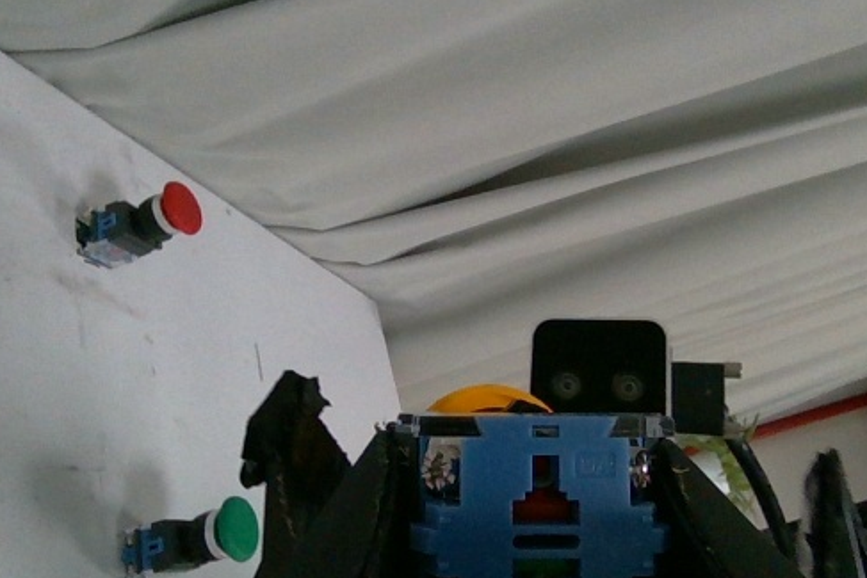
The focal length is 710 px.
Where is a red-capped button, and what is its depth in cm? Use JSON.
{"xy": [178, 205], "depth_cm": 47.7}
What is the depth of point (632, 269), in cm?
94.2
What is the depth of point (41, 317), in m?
0.427
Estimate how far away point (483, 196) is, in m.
0.740
